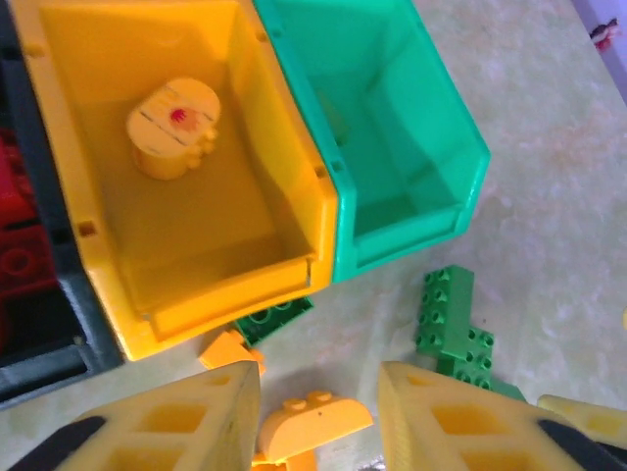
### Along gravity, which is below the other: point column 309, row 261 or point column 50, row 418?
The one that's lower is point column 50, row 418.

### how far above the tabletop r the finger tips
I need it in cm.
The tool tip's height over the tabletop is 16.0 centimetres.

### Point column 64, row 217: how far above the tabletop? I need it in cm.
Relative to the tabletop, the height of point column 64, row 217 is 7.9 centimetres.

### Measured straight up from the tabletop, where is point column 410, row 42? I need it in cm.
Point column 410, row 42 is 6.8 centimetres above the tabletop.

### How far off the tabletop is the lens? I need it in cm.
The camera is 25.4 centimetres above the tabletop.

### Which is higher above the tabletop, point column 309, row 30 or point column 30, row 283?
Of point column 309, row 30 and point column 30, row 283, point column 309, row 30 is higher.

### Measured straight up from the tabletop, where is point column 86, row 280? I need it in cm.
Relative to the tabletop, the height of point column 86, row 280 is 7.5 centimetres.

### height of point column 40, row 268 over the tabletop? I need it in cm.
Measured up from the tabletop, point column 40, row 268 is at 2.4 centimetres.

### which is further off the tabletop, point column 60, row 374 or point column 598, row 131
The one that's higher is point column 60, row 374.

